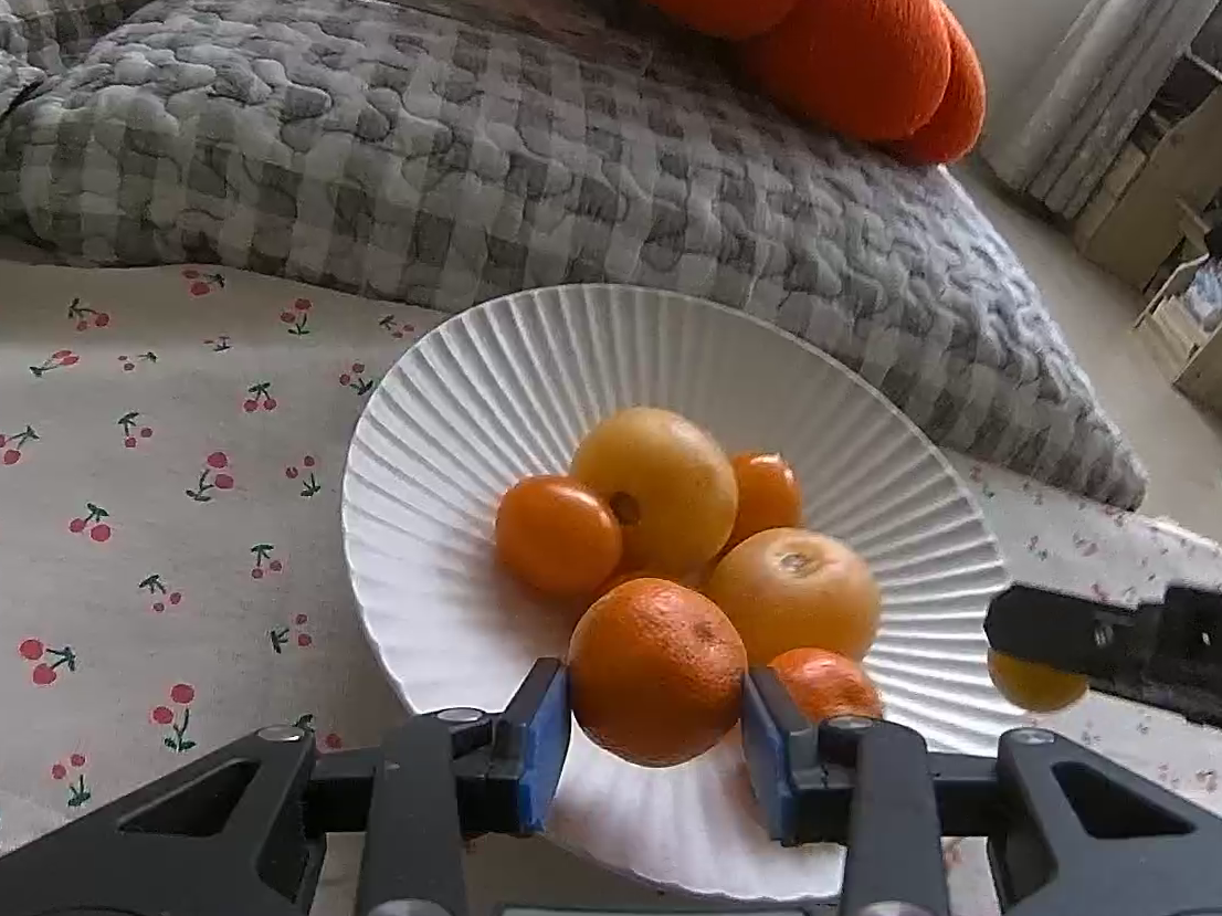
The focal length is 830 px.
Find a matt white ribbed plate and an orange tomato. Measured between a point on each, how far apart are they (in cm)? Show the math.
Matt white ribbed plate: pixel (491, 402), depth ≈ 24.7 cm
Orange tomato: pixel (558, 537), depth ≈ 21.1 cm
Offset across the image ≈ 4.6 cm
Depth offset = 24.7 - 21.1 = 3.6 cm
Straight-line distance = √(offset across the image² + depth offset²) = √(4.6² + 3.6²) = 5.8 cm
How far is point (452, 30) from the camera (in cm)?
33.7
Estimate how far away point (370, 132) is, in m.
0.273
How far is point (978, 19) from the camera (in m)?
1.934
